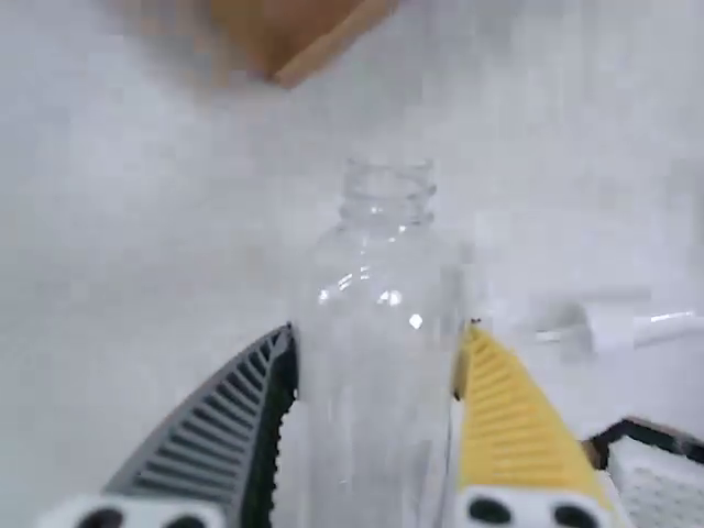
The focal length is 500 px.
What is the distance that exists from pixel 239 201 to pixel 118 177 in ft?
0.151

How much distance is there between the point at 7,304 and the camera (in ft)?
0.693

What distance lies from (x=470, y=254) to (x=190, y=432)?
0.447 feet

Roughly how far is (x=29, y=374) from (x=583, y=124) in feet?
0.833

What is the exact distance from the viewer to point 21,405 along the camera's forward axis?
23.2 cm

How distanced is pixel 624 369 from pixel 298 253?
0.150 m

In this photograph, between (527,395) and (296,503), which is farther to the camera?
(296,503)

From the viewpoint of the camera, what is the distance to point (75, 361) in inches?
8.74

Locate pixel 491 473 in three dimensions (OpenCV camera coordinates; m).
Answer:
(0.023, 0.035, 0.085)

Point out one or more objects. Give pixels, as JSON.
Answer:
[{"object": "open-necked bottle", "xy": [384, 252]}]

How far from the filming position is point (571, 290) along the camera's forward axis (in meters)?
0.203

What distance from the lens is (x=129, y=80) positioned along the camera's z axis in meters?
0.175

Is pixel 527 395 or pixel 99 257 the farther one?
pixel 99 257

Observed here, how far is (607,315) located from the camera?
20.6 centimetres

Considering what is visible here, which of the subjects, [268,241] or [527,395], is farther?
[268,241]

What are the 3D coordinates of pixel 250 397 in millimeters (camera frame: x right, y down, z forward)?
(-21, 27, 102)

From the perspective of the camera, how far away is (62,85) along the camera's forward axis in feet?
0.578

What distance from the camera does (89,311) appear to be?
0.695 ft
